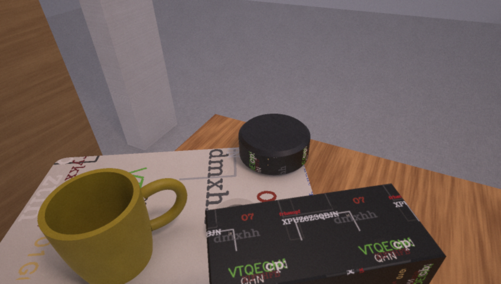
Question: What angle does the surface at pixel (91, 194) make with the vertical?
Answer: about 1°

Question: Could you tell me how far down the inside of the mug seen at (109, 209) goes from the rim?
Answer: about 7 centimeters

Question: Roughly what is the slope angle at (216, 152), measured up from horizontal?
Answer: about 1°

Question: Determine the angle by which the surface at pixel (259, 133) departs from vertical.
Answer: about 90°

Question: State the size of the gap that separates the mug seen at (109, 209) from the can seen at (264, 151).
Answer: about 9 centimeters

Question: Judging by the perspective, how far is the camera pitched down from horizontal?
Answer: about 37°

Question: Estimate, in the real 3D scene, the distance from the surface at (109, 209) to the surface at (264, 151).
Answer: about 16 centimeters

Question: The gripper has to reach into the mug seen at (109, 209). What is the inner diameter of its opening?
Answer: about 6 centimeters

